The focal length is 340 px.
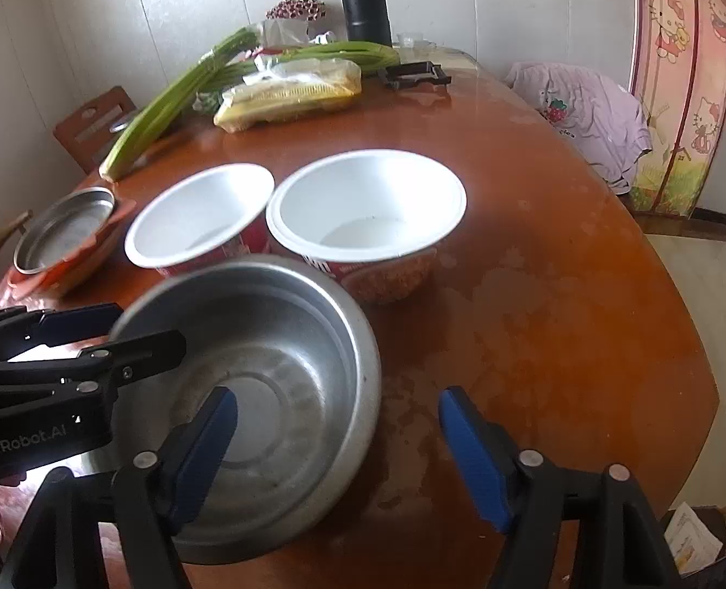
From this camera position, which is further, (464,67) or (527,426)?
(464,67)

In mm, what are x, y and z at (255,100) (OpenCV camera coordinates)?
(-144, -271, 389)

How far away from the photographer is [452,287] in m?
0.198

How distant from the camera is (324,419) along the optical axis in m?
0.148

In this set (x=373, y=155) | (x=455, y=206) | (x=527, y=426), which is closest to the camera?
(x=527, y=426)

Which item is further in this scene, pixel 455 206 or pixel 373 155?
pixel 373 155

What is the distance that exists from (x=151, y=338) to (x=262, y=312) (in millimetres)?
63

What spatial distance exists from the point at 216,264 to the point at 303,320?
5.7 centimetres

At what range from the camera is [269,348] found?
17.4cm

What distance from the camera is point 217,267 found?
6.47 inches

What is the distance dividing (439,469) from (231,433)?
0.295ft

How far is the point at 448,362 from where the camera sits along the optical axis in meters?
0.166

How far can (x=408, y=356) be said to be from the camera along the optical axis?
0.561 feet

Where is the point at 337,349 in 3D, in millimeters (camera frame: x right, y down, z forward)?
(-11, 24, 146)

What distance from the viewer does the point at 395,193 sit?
22.0 cm

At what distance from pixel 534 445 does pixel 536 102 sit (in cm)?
123.3

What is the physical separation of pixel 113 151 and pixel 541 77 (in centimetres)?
125.0

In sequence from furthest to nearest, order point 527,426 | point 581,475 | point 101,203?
point 101,203 > point 527,426 > point 581,475

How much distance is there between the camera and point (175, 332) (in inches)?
5.24

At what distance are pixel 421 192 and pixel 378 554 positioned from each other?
200 mm

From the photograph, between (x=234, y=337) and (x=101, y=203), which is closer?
(x=234, y=337)

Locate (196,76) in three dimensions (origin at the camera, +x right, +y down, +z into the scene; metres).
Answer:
(-0.290, -0.396, 0.449)

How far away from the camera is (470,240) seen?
224mm
